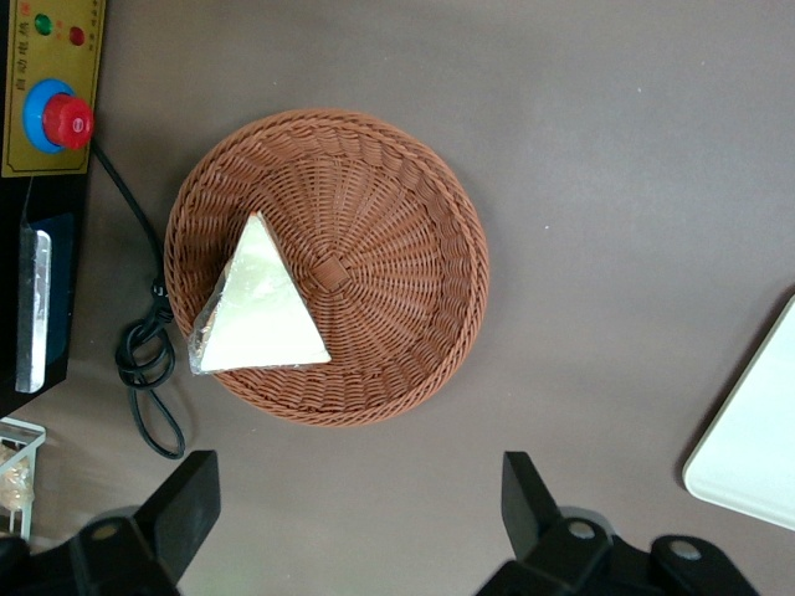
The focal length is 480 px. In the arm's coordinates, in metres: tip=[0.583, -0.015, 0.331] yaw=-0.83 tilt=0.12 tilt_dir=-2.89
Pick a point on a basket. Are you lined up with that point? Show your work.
Basket: at (399, 253)
Where the gripper would land: (404, 271)
Error right in the image ≈ -0.004 m
Error up in the image ≈ 0.018 m
Image right, in the arm's axes = (cos(yaw), sin(yaw)) = (cos(-0.83), sin(-0.83)) = (0.675, -0.738)
Image up, in the arm's axes = (-sin(yaw), cos(yaw)) = (0.738, 0.675)
Move = error right × image right + error up × image up = -0.004 × (0.675, -0.738) + 0.018 × (0.738, 0.675) = (0.011, 0.015) m
Goal = tip + move = (0.583, -0.015) + (0.011, 0.015) = (0.594, 0.000) m
Length of the move = √(0.011² + 0.015²) = 0.019 m
Lined up (within 0.02 m)? 0.019 < 0.02, so yes
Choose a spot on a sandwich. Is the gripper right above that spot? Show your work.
Sandwich: at (258, 308)
Where the gripper would land: (404, 271)
Error right in the image ≈ -0.123 m
Error up in the image ≈ -0.020 m
Image right, in the arm's axes = (cos(yaw), sin(yaw)) = (cos(-0.83), sin(-0.83)) = (0.675, -0.738)
Image up, in the arm's axes = (-sin(yaw), cos(yaw)) = (0.738, 0.675)
Move = error right × image right + error up × image up = -0.123 × (0.675, -0.738) + (-0.020) × (0.738, 0.675) = (-0.098, 0.077) m
Goal = tip + move = (0.583, -0.015) + (-0.098, 0.077) = (0.485, 0.062) m
Length of the move = √((-0.098)² + 0.077²) = 0.125 m
Lined up (within 0.02 m)? 0.125 ≥ 0.02, so no
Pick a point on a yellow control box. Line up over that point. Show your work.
Yellow control box: at (50, 81)
Where the gripper would land: (404, 271)
Error right in the image ≈ -0.276 m
Error up in the image ≈ 0.165 m
Image right, in the arm's axes = (cos(yaw), sin(yaw)) = (cos(-0.83), sin(-0.83)) = (0.675, -0.738)
Image up, in the arm's axes = (-sin(yaw), cos(yaw)) = (0.738, 0.675)
Move = error right × image right + error up × image up = -0.276 × (0.675, -0.738) + 0.165 × (0.738, 0.675) = (-0.065, 0.315) m
Goal = tip + move = (0.583, -0.015) + (-0.065, 0.315) = (0.518, 0.300) m
Length of the move = √((-0.065)² + 0.315²) = 0.322 m
Lined up before the move (within 0.02 m)? 0.322 ≥ 0.02, so no
